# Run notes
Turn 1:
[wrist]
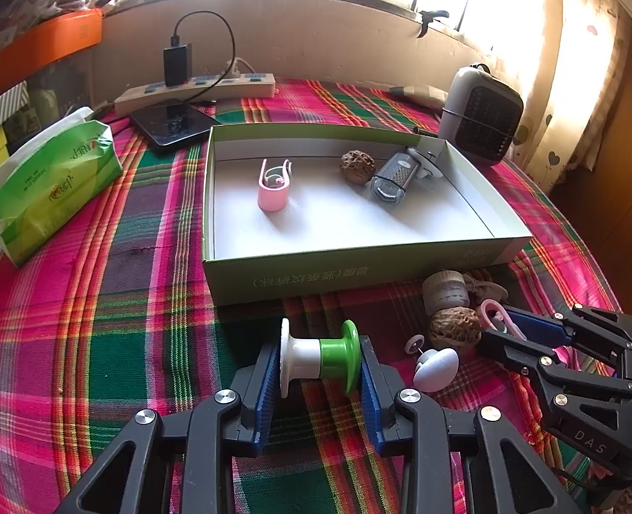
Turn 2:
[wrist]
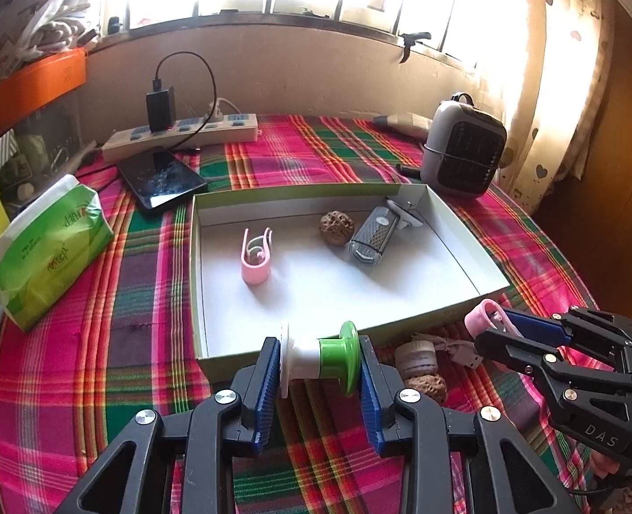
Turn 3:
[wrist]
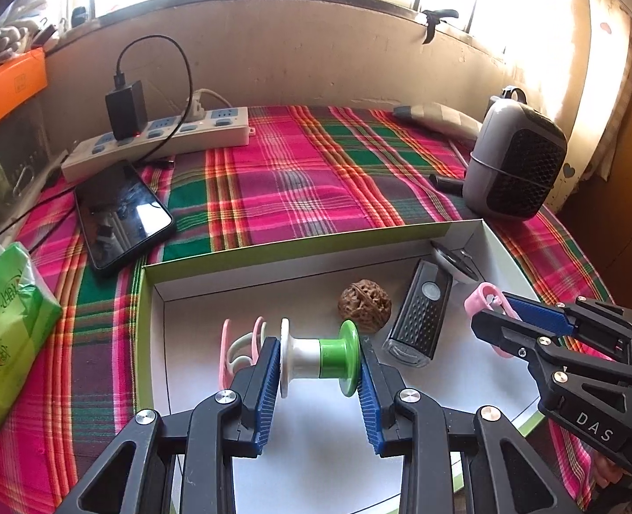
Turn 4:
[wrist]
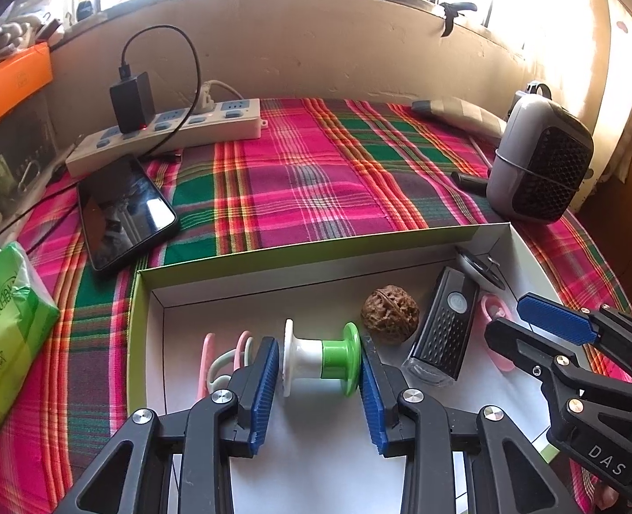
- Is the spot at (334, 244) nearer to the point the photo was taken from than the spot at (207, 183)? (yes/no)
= yes
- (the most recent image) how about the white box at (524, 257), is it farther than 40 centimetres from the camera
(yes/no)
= no
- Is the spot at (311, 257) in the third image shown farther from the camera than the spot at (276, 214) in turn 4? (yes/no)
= no
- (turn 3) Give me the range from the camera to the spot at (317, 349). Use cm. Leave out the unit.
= 10.3
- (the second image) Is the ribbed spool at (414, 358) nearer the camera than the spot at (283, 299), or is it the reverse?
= ribbed spool at (414, 358)
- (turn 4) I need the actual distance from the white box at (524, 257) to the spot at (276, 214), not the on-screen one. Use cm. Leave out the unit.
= 18.4
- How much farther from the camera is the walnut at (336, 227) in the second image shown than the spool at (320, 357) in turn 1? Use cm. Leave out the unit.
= 12.4
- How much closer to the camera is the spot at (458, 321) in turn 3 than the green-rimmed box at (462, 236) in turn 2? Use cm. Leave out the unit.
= 7.5
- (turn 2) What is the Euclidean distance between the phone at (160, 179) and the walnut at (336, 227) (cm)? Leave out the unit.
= 21.0
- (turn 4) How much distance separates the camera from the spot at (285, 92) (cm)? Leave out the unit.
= 39.2
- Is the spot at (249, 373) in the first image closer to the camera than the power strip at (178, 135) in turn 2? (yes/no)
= yes
